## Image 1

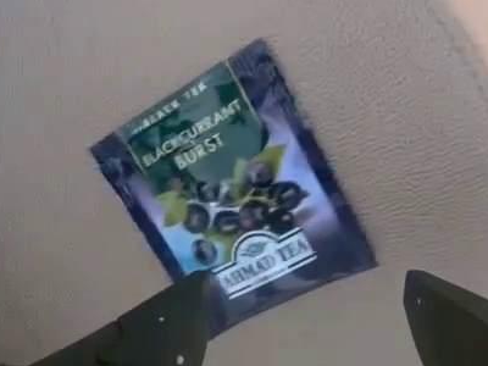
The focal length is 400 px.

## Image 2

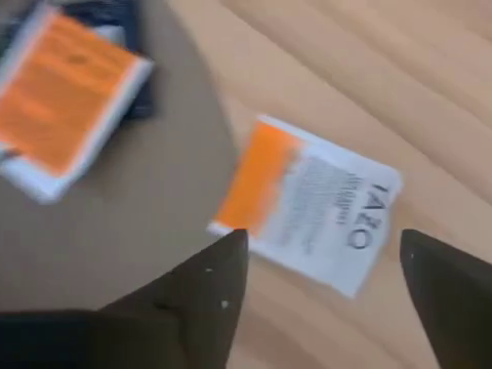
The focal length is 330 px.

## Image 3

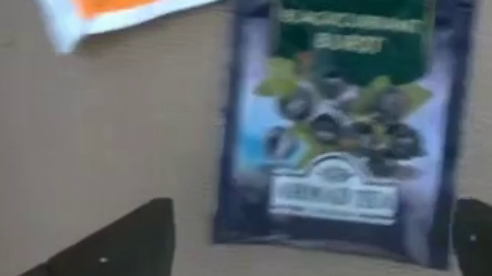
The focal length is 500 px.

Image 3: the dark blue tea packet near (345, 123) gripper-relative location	0.009 m to the right, 0.012 m up, 0.029 m forward
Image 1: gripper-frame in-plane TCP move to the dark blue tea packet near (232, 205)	0.024 m to the left, 0.015 m up
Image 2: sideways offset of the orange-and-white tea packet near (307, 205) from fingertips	0.005 m to the left
